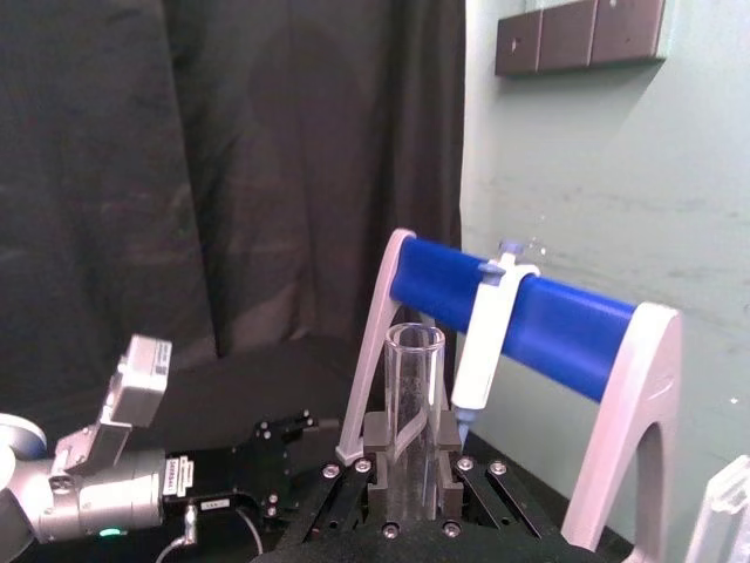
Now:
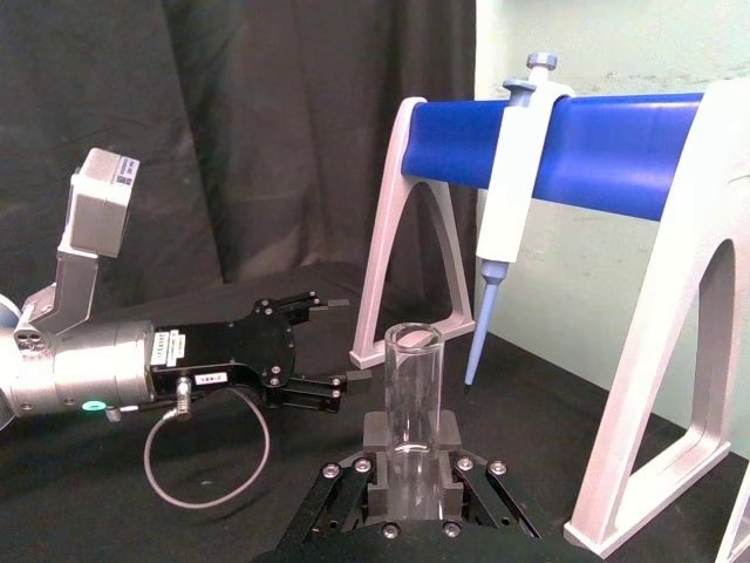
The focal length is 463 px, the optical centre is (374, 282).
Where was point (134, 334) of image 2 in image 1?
[150, 468]
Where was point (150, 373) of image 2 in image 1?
[162, 502]
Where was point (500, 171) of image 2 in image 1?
[475, 332]
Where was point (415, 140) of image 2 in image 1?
[403, 271]
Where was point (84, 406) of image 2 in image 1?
[101, 533]
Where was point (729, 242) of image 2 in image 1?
[657, 424]
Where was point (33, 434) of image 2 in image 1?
hidden
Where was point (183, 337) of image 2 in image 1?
[191, 464]
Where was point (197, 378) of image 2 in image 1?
[203, 504]
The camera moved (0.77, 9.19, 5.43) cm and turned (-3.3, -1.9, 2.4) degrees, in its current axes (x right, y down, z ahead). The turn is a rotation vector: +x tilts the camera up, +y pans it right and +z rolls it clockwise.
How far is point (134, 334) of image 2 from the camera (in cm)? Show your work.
Same point in image 1: (150, 468)
Lens distortion: small
Without the rotation = (150, 468) rotated by (3.3, 1.9, -2.4) degrees = (180, 444)
Shift in y = 444 - 334 = 110 px
Pixels from centre = 444 - 282 = 162 px
Depth = (focal length * move down - pixels from centre * move ahead) / shift = (463 * 9.19 - 162 * 5.43) / 110 = (4254.97 - 879.66) / 110 = 3375.31 / 110 = 30.7 cm
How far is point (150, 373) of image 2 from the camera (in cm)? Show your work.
Same point in image 1: (162, 502)
Lens distortion: small
Without the rotation = (162, 502) rotated by (3.3, 1.9, -2.4) degrees = (194, 475)
Shift in y = 475 - 373 = 102 px
Pixels from centre = 475 - 282 = 193 px
Depth = (focal length * move down - pixels from centre * move ahead) / shift = (463 * 9.19 - 193 * 5.43) / 102 = (4254.97 - 1047.99) / 102 = 3206.98 / 102 = 31.4 cm
